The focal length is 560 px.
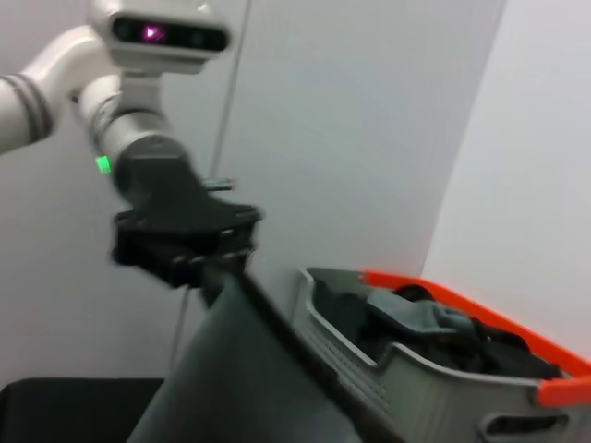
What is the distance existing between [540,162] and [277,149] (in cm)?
35.5

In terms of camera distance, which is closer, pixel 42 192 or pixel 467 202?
pixel 42 192

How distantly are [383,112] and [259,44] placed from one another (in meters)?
0.212

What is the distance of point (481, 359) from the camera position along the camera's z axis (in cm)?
61.2

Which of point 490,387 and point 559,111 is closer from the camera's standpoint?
point 490,387

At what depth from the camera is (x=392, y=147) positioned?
849 mm

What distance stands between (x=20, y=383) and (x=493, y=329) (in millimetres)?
586

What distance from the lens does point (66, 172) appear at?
679mm

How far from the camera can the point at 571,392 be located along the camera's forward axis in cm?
56.4

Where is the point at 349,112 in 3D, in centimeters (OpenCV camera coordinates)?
(6.9, -16.0, 80.4)

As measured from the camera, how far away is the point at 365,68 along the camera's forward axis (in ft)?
2.616

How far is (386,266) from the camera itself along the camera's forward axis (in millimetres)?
904

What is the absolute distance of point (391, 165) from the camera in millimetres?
855

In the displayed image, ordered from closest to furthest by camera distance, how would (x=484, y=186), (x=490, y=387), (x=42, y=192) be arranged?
(x=490, y=387) < (x=42, y=192) < (x=484, y=186)

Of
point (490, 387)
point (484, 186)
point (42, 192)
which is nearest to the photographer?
point (490, 387)

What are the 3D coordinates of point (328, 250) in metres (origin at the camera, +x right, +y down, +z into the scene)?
(0.040, 0.041, 0.851)

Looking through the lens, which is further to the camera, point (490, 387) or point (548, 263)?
point (548, 263)

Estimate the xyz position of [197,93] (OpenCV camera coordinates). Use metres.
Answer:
(-0.133, -0.166, 0.715)

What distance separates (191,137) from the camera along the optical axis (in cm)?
72.6

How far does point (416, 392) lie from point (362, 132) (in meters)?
0.410

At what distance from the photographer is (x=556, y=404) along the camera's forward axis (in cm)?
55.6

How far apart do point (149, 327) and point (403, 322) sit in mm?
341

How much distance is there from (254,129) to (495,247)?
38.0cm
